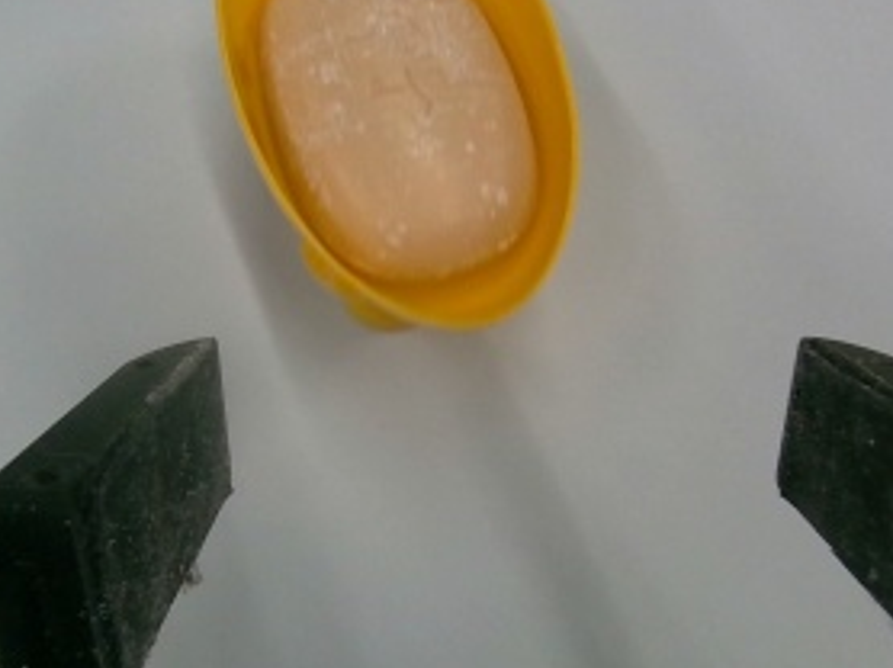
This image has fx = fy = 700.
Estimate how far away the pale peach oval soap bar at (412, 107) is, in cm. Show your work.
Physical size ≈ 5.5 cm
Edge pixels: (284, 150), (513, 74)
Apparent size = √((513 − 284)² + (150 − 74)²) = 241 px
Distance = focal length × physical size / apparent size = 700 × 5.5 / 241 = 16.0 cm
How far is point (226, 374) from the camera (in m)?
0.183
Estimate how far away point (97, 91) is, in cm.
20.9
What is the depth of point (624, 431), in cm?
18.2
